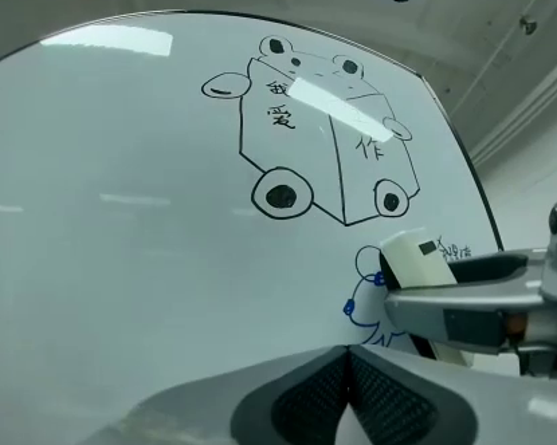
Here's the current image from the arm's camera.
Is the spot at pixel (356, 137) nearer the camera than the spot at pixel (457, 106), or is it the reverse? The spot at pixel (356, 137).
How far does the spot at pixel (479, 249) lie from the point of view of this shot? 18.1 cm.
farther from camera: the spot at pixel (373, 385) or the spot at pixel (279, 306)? The spot at pixel (279, 306).
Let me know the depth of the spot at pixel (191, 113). 19.1 cm.
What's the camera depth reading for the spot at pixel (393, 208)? 18.2 cm.
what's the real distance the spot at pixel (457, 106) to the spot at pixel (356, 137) 279.6 cm.
